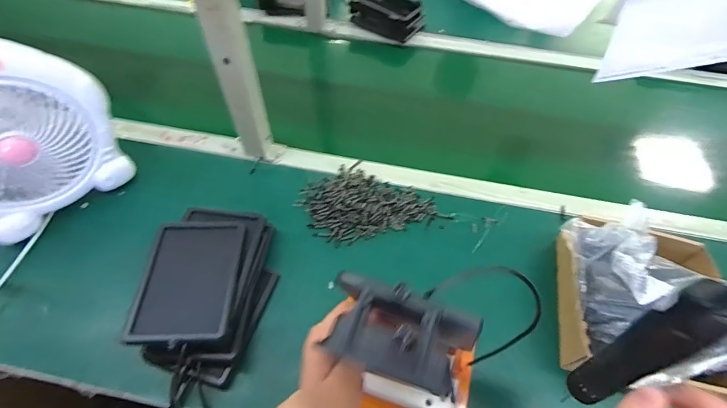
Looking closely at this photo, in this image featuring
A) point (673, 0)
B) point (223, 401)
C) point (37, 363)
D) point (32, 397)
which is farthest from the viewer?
point (32, 397)

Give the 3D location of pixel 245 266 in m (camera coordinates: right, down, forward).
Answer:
(-0.158, 0.083, 0.496)

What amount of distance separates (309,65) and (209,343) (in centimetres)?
87.8

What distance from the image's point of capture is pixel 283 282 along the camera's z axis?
545mm

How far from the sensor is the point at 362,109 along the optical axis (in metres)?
1.32

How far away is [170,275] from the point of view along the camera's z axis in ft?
1.57

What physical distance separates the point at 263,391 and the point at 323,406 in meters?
0.22

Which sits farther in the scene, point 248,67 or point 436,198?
point 436,198

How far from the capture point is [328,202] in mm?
626

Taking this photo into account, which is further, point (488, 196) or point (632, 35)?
point (488, 196)

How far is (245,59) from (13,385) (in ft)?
2.68

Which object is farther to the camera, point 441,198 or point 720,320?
point 441,198

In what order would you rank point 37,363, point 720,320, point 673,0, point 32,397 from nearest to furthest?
1. point 720,320
2. point 673,0
3. point 37,363
4. point 32,397

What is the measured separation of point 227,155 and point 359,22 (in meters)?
0.55

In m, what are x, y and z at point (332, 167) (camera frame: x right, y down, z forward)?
(-0.060, -0.072, 0.722)

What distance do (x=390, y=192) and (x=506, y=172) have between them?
62.94 inches

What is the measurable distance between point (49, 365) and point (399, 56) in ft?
3.87

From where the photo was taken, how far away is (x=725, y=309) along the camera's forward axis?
239mm

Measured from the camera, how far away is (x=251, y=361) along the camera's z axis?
0.49 m

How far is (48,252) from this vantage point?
1.899ft

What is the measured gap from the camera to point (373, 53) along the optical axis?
47.12 inches

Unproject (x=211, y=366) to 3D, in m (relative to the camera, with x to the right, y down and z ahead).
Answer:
(-0.186, 0.200, 0.455)

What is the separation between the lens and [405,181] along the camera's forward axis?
2.194ft
